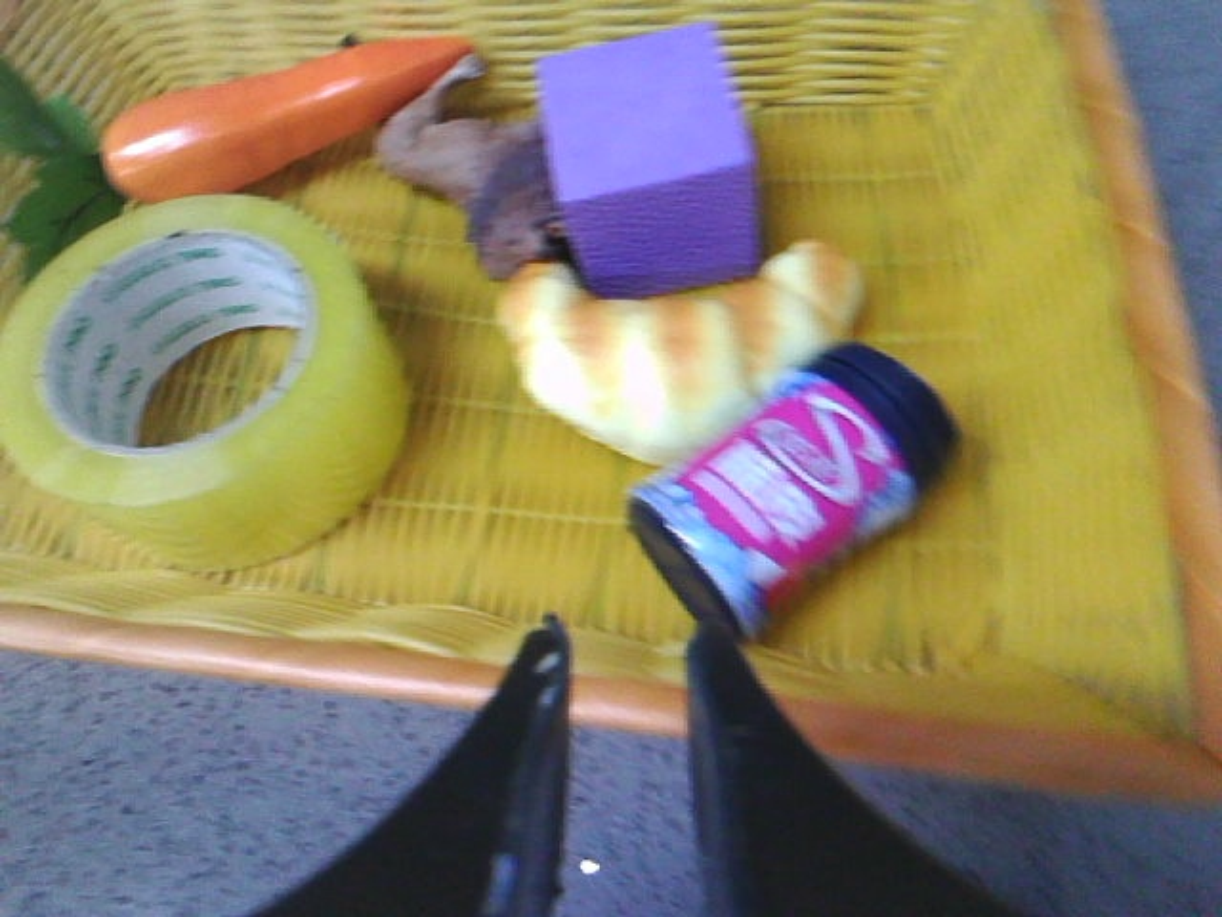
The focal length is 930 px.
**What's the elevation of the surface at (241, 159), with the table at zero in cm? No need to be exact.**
3

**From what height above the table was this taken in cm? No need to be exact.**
27

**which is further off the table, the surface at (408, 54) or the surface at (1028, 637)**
surface at (408, 54)

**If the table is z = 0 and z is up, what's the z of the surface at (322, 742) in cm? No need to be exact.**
0

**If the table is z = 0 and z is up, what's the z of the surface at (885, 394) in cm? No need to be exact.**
6

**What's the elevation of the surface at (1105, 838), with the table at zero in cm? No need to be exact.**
0

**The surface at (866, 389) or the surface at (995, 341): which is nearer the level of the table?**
surface at (995, 341)

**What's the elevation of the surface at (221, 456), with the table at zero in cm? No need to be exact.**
6

